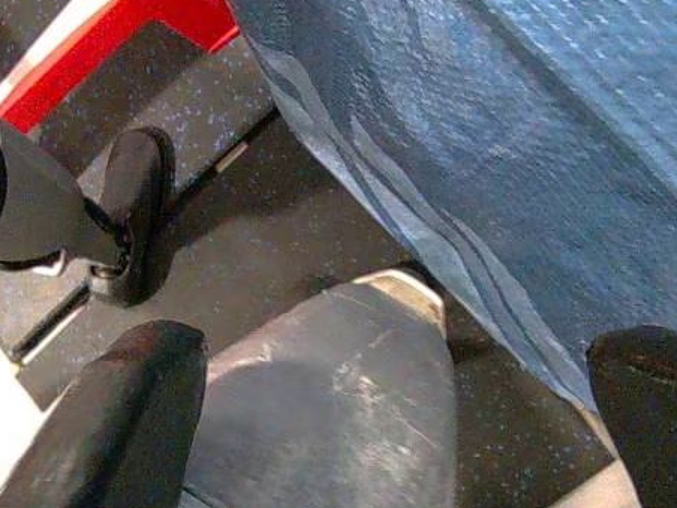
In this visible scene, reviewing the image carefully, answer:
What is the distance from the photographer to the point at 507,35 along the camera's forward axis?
12.9 cm

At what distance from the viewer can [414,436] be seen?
5.31 inches

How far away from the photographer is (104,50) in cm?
57.6

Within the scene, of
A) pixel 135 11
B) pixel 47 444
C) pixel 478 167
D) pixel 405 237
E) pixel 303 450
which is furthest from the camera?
pixel 135 11

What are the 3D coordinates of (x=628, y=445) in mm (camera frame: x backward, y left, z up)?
(-93, -45, -30)

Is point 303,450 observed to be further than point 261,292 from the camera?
No

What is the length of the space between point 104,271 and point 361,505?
0.59 meters

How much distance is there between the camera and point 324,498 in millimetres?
104

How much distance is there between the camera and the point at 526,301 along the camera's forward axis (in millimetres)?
251

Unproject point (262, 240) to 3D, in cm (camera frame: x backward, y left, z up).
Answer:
(-65.6, 8.3, 1.4)

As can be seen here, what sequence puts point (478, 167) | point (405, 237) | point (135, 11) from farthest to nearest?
point (135, 11) → point (405, 237) → point (478, 167)

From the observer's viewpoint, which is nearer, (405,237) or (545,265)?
(545,265)

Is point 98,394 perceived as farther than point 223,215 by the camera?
No

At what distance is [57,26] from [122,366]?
28.93 inches

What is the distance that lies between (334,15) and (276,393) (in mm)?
137

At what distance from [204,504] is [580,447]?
593 millimetres

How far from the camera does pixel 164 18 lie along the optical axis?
0.59 meters

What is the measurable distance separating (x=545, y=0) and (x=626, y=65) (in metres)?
0.02

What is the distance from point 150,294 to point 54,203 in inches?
9.86

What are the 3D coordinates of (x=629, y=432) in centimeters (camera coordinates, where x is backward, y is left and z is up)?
(-9.2, -4.4, -2.7)

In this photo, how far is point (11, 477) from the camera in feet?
0.20

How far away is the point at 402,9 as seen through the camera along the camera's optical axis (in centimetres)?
16.4

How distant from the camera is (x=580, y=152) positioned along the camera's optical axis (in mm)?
140
